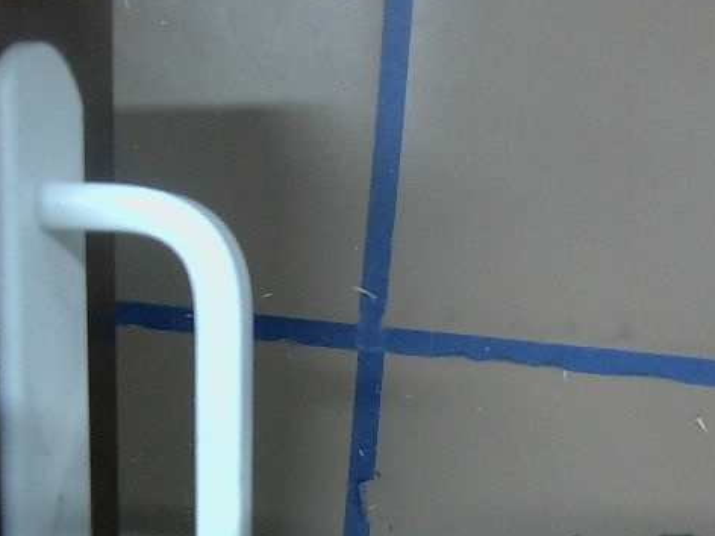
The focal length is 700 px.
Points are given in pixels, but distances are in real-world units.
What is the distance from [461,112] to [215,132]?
90 millimetres

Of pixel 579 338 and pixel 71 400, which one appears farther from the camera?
pixel 579 338

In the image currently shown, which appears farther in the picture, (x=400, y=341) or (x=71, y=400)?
(x=400, y=341)

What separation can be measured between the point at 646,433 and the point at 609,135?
11.0cm

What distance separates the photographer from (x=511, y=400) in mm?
257

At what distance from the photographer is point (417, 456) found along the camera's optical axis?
262 mm

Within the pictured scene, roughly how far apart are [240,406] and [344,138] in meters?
0.148

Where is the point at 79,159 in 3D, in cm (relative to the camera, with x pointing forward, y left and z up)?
(13.8, 5.3, 2.1)

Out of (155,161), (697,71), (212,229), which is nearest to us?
(212,229)

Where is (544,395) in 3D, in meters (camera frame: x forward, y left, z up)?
(0.256, -0.069, -0.048)

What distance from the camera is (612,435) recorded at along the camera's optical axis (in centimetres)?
25.4

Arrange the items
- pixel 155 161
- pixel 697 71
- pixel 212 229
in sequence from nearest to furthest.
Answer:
pixel 212 229
pixel 697 71
pixel 155 161

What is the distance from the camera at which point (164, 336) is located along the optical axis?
27.0 cm

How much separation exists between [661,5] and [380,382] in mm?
167

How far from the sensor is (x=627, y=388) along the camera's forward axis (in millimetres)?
252

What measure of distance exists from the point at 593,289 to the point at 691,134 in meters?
0.065

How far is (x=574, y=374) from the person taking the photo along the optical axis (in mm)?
254

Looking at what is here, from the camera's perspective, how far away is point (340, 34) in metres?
0.255

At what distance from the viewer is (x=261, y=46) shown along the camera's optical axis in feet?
0.849

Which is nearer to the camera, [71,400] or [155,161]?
[71,400]

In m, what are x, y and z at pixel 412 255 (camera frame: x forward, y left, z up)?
(0.258, -0.020, 0.005)

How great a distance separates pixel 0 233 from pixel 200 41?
0.155m

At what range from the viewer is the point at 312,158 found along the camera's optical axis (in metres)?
0.259
